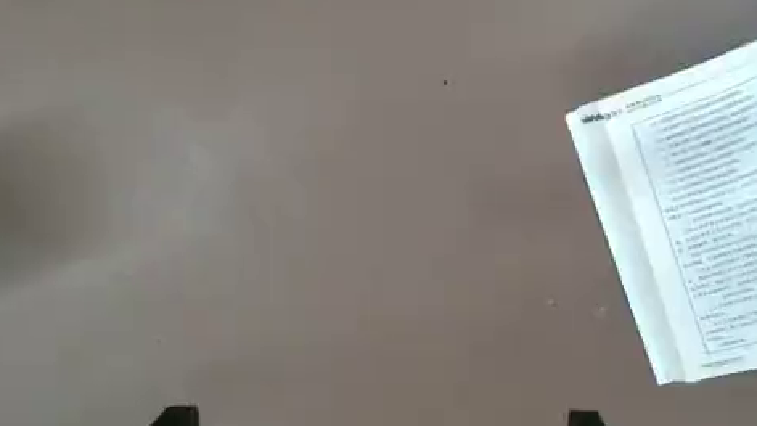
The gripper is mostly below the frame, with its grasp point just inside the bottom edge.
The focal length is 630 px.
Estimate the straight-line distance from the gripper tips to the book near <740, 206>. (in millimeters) 389
